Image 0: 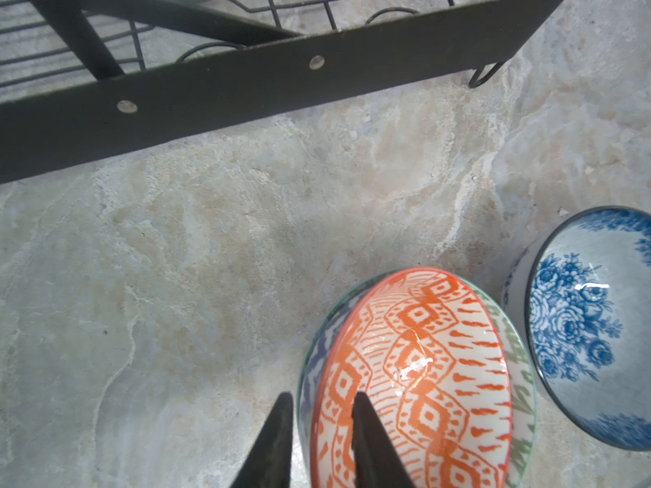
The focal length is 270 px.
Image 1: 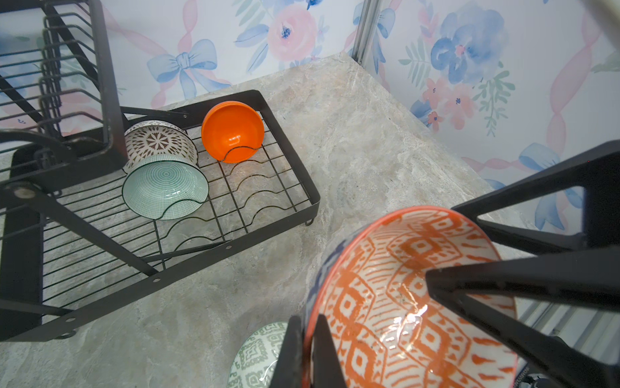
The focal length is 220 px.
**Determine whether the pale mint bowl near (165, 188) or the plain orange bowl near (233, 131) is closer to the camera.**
the pale mint bowl

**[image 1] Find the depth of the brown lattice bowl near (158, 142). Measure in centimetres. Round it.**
34 cm

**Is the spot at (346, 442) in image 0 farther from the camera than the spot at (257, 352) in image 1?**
nope

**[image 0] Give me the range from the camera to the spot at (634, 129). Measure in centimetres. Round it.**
23 cm

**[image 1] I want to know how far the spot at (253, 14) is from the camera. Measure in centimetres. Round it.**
50 cm

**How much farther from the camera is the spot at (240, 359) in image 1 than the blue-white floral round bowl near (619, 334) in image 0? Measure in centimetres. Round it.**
9 cm

